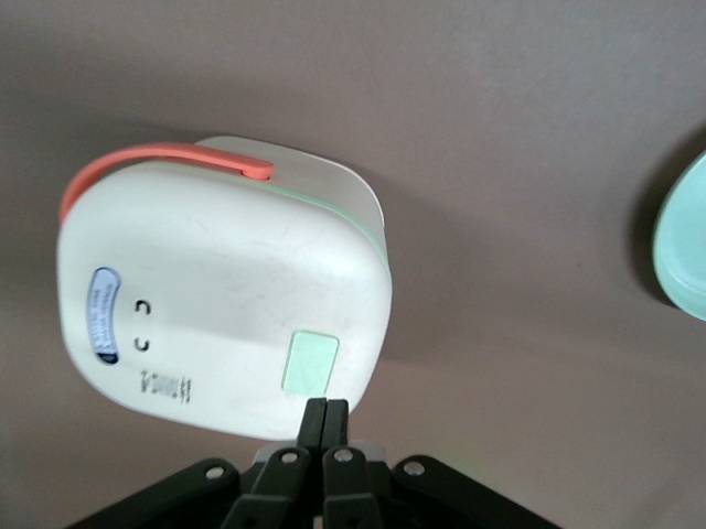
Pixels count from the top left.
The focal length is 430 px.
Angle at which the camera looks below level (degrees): 65
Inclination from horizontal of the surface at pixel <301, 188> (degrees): 89
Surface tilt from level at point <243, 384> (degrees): 1
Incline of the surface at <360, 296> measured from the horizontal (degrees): 25
